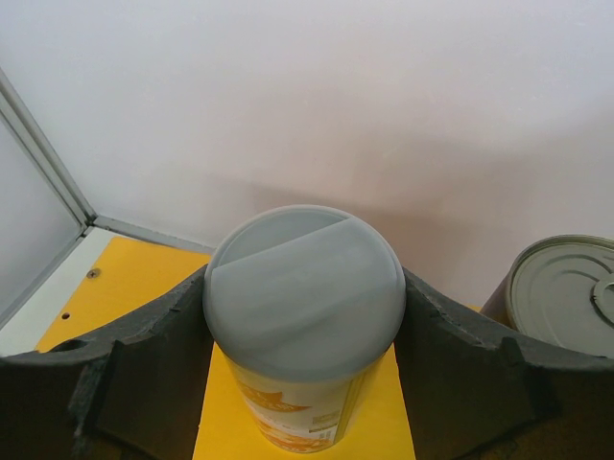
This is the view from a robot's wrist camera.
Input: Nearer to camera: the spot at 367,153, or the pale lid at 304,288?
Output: the pale lid at 304,288
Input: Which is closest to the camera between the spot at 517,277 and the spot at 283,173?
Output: the spot at 517,277
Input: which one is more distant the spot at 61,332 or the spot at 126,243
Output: the spot at 126,243
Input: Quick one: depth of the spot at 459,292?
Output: 0.591 m
